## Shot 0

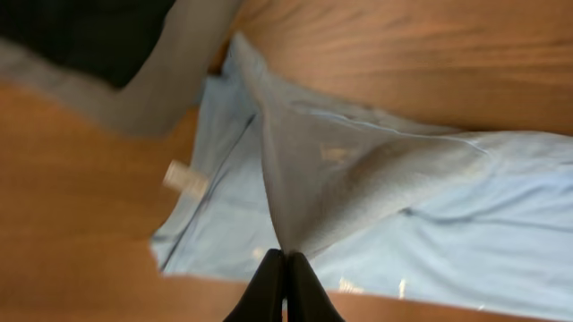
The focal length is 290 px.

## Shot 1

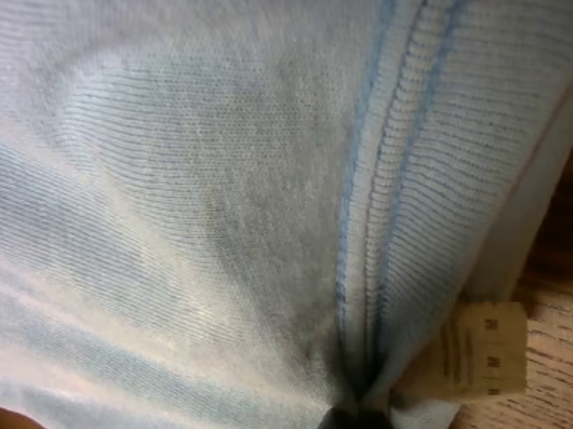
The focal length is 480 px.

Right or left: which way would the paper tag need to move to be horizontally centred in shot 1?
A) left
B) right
A) left

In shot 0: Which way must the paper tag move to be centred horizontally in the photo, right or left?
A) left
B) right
B) right

